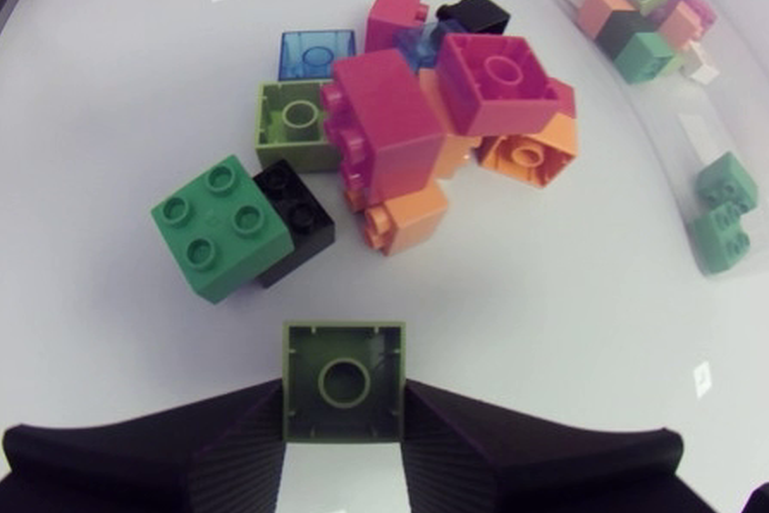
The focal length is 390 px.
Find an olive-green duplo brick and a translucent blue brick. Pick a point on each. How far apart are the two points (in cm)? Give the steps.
Olive-green duplo brick: at (343, 381), depth ~ 9.6 cm
Translucent blue brick: at (313, 49), depth ~ 14.2 cm
Difference in the image plane ~ 12.4 cm
Depth difference = 14.2 - 9.6 = 4.6 cm
Straight-line distance = sqrt(difference in the image plane**2 + depth difference**2) = sqrt(12.4**2 + 4.6**2) = 13.2 cm
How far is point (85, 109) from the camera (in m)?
0.16
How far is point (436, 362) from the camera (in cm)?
13.6
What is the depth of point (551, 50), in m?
0.18
